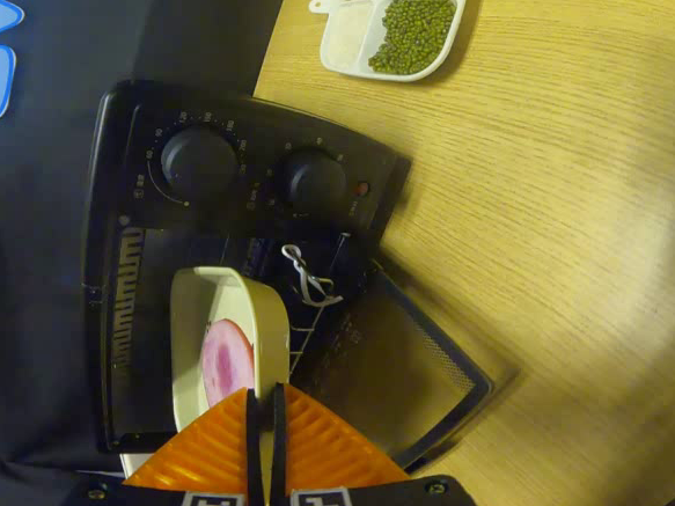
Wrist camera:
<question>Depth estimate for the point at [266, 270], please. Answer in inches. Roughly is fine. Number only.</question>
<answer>9</answer>
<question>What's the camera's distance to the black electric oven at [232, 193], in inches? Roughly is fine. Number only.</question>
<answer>7</answer>
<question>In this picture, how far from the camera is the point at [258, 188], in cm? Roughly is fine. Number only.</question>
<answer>18</answer>
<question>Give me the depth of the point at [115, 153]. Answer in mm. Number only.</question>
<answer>134</answer>
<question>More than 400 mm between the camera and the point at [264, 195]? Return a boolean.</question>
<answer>False</answer>
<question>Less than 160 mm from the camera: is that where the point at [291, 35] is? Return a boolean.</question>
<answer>False</answer>
